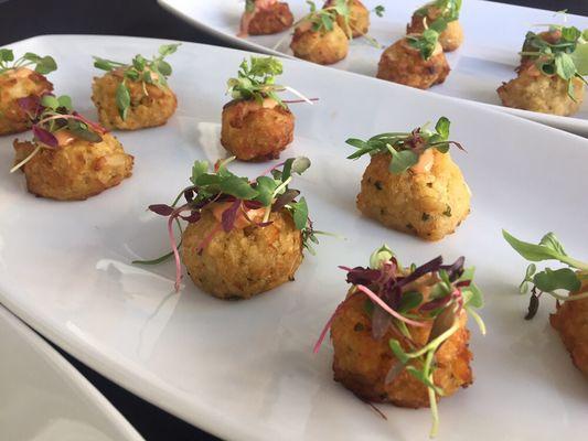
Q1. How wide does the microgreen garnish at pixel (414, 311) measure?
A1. About 4.9 cm

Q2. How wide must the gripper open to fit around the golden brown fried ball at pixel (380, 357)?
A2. About 4.0 cm

